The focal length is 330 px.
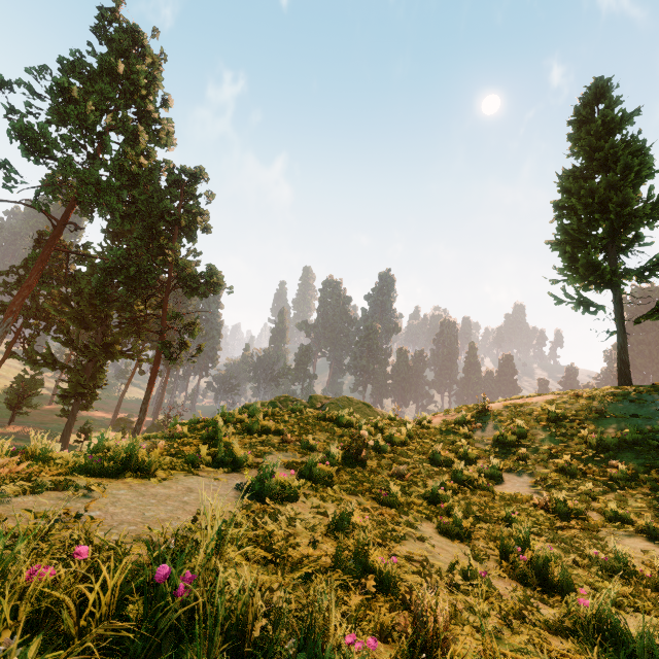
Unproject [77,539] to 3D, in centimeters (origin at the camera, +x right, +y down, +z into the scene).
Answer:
(-134, 112, 175)

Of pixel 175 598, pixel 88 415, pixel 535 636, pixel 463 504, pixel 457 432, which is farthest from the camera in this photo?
pixel 88 415

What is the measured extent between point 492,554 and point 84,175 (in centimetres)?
3659

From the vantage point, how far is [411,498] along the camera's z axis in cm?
579

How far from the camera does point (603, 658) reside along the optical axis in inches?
89.4

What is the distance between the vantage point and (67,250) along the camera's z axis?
3033 centimetres

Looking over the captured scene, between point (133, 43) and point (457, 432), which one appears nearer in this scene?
point (457, 432)

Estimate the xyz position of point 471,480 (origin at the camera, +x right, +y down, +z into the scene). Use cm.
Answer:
(340, 363, 792)

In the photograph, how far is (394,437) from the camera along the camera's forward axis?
33.3ft

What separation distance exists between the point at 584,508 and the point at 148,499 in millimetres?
7542

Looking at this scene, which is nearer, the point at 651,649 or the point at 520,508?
the point at 651,649

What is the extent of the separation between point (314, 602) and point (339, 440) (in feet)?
24.6

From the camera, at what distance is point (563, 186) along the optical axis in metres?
16.8

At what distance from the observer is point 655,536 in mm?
5477

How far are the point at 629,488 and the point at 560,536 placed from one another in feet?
12.8

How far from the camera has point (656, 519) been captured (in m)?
6.00

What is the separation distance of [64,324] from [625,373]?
51971 mm

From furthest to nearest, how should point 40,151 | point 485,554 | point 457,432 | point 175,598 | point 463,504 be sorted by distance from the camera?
1. point 40,151
2. point 457,432
3. point 463,504
4. point 485,554
5. point 175,598

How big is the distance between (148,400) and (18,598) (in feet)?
108

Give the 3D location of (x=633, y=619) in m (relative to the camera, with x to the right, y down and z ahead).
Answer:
(2.86, 2.72, 3.10)

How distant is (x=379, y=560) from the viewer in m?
2.53

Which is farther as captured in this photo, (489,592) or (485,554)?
(485,554)

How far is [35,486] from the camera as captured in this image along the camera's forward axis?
294 centimetres
